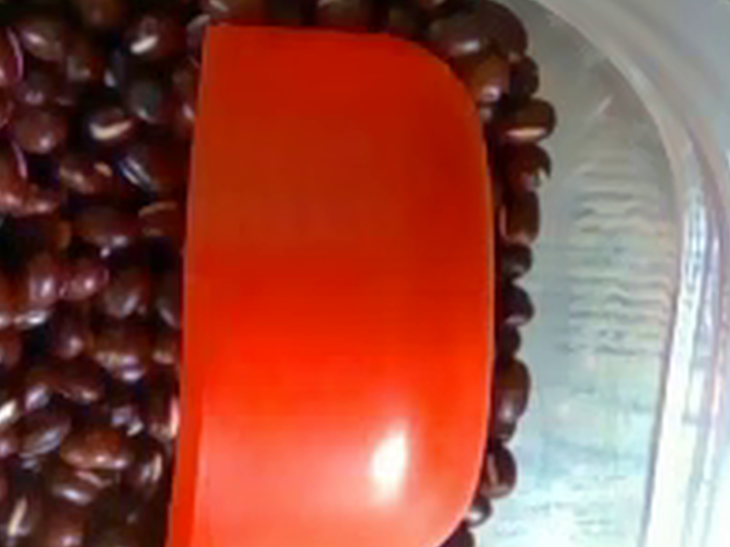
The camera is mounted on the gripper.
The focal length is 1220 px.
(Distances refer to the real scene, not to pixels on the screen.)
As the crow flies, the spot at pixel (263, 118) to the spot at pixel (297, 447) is 3.1 centimetres.
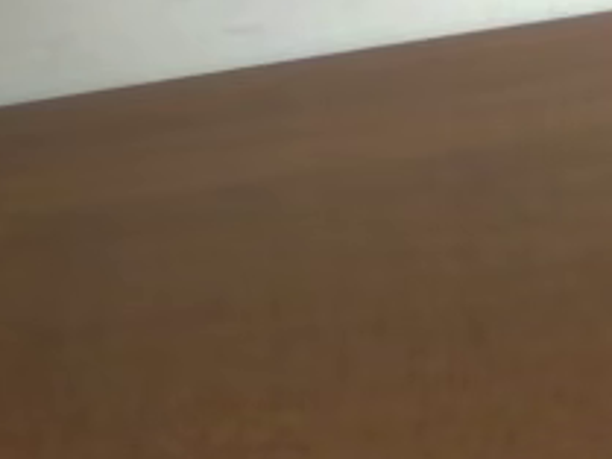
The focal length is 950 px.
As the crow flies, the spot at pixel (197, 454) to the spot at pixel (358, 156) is 20.9 centimetres.
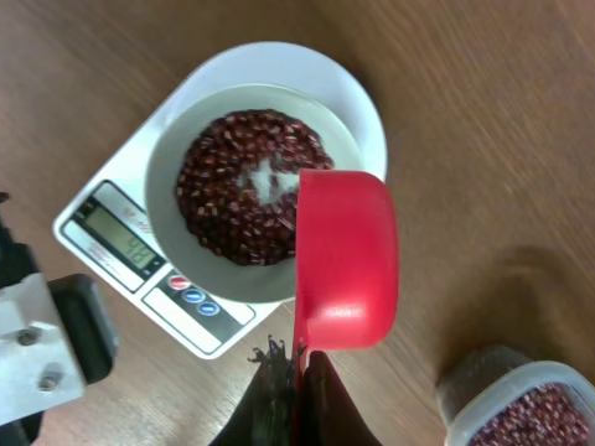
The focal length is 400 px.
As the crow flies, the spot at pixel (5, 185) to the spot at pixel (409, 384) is 35.3 centimetres.
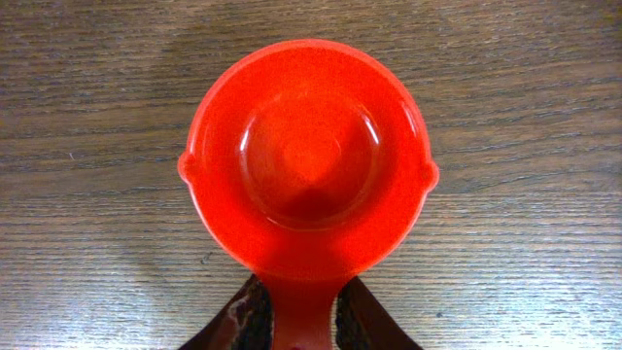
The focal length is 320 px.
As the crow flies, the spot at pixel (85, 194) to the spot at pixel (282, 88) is 7.9 centimetres.
